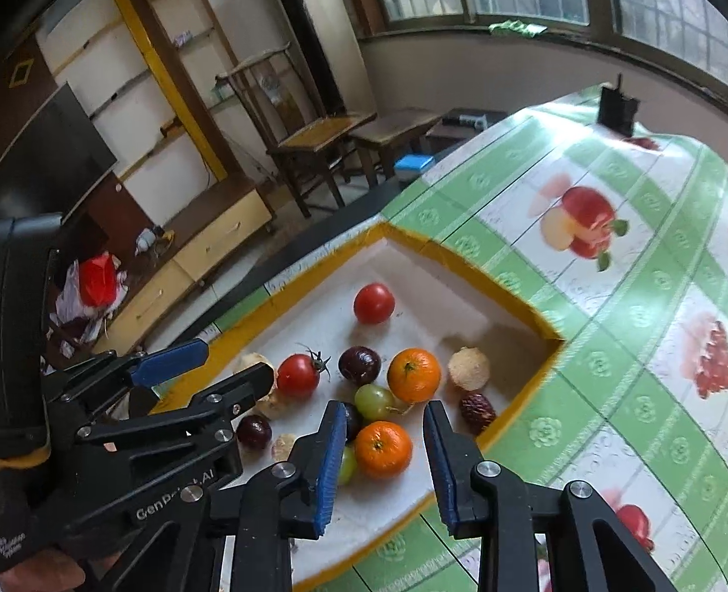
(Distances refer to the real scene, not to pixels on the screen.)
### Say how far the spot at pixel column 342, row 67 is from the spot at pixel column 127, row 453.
Around 188.8 cm, point to point.

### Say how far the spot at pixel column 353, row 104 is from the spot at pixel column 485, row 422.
Around 186.5 cm, point to point.

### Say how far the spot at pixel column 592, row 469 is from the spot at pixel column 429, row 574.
Around 12.5 cm, point to point.

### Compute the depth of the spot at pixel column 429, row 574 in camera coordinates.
The camera is 12.9 cm from the spot at pixel column 429, row 574.

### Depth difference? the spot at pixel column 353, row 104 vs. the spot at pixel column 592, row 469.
Roughly 144.6 cm.

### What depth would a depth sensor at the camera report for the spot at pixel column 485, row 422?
It's 16.9 cm away.

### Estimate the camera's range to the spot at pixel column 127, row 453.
It's about 7.2 cm away.

